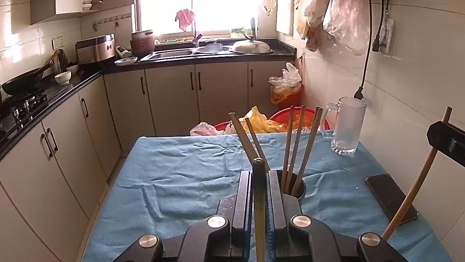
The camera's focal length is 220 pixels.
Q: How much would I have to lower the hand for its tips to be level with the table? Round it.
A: 11 inches
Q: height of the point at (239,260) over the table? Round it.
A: 11 inches
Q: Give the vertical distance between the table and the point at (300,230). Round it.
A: 11 inches
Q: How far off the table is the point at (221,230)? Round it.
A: 11 inches
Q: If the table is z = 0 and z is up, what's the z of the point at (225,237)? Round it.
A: 11 inches
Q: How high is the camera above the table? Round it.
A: 14 inches
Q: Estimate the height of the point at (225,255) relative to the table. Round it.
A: 11 inches
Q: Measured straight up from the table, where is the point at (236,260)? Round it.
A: 11 inches
